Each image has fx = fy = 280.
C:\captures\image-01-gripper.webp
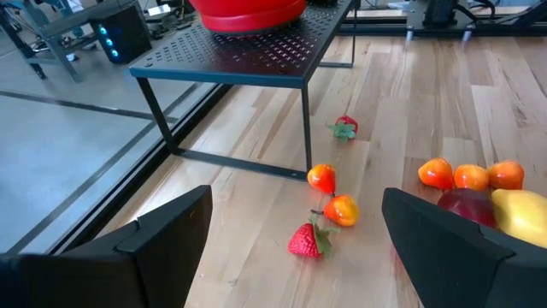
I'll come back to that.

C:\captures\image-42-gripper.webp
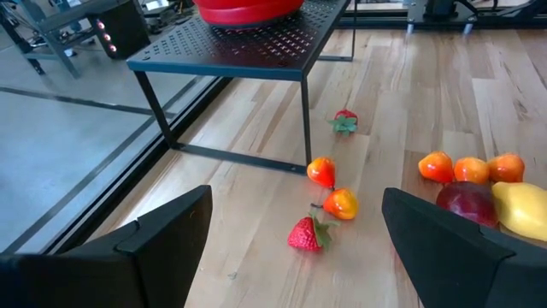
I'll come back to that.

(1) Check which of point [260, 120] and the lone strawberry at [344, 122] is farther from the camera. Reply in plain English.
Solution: From the camera's viewpoint, the farther of point [260, 120] and the lone strawberry at [344, 122] is point [260, 120].
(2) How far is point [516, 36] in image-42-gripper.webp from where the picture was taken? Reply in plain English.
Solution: The camera's distance to point [516, 36] in image-42-gripper.webp comes out to 520 millimetres.
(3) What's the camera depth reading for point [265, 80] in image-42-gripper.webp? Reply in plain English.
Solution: The z-distance from the camera to point [265, 80] in image-42-gripper.webp is 518 millimetres.
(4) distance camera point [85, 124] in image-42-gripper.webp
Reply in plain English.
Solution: The camera's distance to point [85, 124] in image-42-gripper.webp comes out to 2111 millimetres.
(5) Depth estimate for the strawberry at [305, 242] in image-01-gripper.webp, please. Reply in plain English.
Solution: The range from the camera to the strawberry at [305, 242] in image-01-gripper.webp is 255 millimetres.
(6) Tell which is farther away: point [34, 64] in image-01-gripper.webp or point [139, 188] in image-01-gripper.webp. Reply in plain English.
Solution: Between point [34, 64] in image-01-gripper.webp and point [139, 188] in image-01-gripper.webp, the one lying at greater depth is point [34, 64] in image-01-gripper.webp.
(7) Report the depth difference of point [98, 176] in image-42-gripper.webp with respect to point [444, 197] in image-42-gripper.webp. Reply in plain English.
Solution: Point [98, 176] in image-42-gripper.webp sits deeper in the scene than point [444, 197] in image-42-gripper.webp, by 1386 millimetres.
